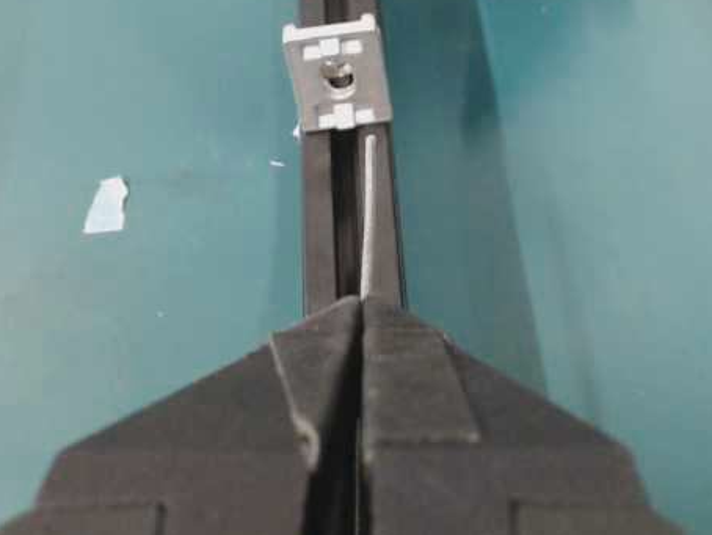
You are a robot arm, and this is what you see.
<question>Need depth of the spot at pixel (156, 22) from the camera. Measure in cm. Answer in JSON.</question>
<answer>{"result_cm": 31.4}</answer>
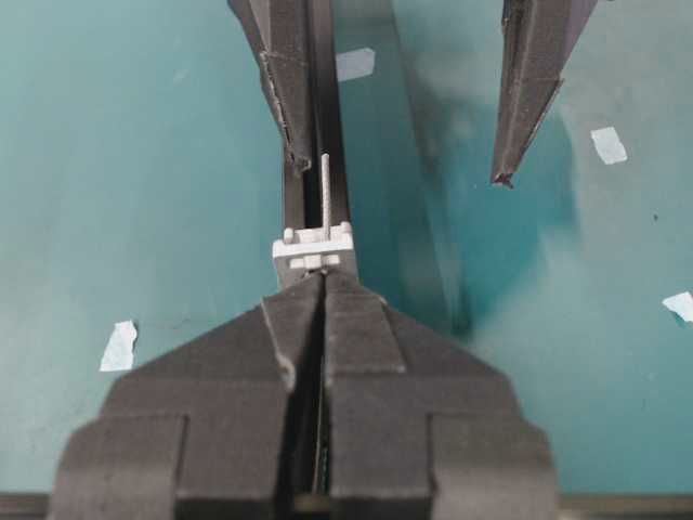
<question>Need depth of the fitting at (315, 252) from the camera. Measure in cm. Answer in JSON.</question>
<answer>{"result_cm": 17.1}</answer>
